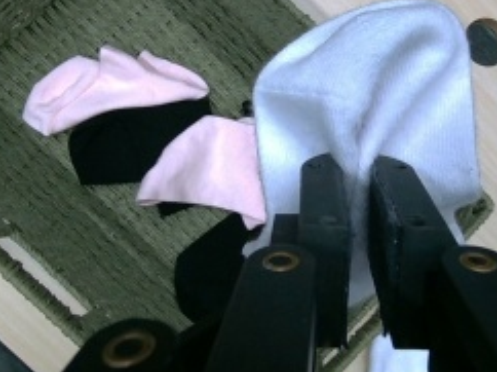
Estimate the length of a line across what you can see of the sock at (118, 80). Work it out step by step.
Real span: about 13.4 cm
Edge pixels: (26, 103), (182, 65)
Apparent span = sqrt((182 - 26)^2 + (103 - 65)^2) = 161 px
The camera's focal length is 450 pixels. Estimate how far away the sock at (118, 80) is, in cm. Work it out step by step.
Depth = focal length * real span / apparent span = 450 * 13.4 / 161 = 37.5 cm
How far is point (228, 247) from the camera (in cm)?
40.1
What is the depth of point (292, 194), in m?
0.118
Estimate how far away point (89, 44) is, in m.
0.401
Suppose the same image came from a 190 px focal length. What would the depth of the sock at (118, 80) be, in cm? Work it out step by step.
Depth = focal length * real span / apparent span = 190 * 13.4 / 161 = 15.8 cm
